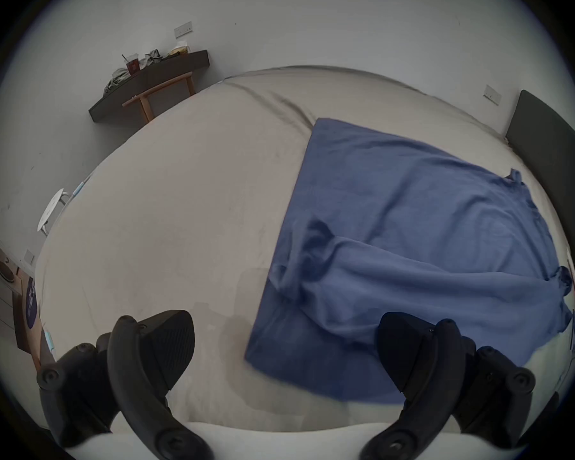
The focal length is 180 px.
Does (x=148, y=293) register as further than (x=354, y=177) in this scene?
No

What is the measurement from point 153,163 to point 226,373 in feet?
1.12

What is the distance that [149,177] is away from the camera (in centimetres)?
23.1

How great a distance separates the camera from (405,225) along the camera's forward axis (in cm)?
15.4

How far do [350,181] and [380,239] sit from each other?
78 mm

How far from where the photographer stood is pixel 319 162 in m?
0.21

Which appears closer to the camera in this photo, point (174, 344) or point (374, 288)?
point (174, 344)

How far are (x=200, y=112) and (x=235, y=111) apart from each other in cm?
12.9

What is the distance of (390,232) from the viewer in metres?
0.15

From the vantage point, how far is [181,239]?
0.524ft

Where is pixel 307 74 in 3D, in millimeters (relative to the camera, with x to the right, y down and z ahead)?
(98, -769, 677)

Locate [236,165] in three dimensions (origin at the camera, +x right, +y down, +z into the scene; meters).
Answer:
(-0.067, -0.085, 0.223)

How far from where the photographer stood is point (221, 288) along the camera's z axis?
132 mm

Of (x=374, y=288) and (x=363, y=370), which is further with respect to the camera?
(x=374, y=288)

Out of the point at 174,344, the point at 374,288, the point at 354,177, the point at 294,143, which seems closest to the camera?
the point at 174,344

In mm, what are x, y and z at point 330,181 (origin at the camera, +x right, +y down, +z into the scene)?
(47, -54, 193)

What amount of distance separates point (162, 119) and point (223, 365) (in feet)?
2.27

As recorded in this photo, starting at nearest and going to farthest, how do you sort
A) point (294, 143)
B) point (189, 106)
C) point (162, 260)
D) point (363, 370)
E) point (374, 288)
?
point (363, 370), point (374, 288), point (162, 260), point (294, 143), point (189, 106)

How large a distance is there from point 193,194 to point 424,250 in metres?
0.25

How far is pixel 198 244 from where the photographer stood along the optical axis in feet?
0.51

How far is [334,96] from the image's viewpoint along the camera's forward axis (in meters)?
0.41

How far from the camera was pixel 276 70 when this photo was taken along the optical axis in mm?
798

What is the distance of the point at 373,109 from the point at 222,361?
53.3 centimetres
